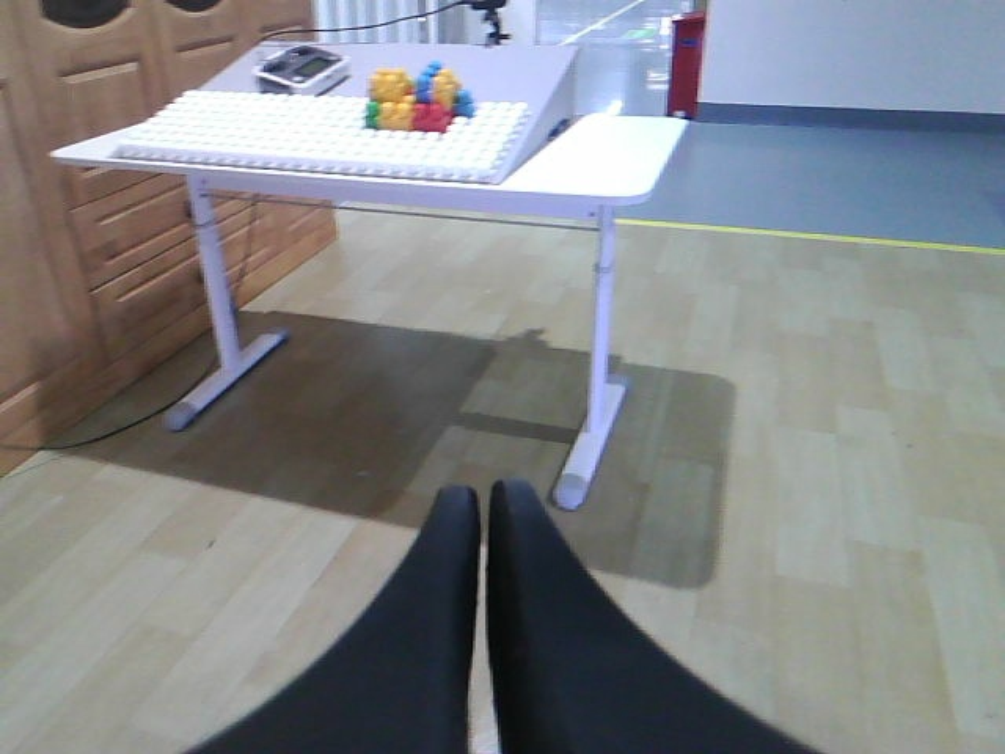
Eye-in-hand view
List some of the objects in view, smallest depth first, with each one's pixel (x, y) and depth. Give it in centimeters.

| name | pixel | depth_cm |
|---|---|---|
| gray electronic device | [297, 69] | 157.6 |
| wooden cabinet | [101, 285] | 183.8 |

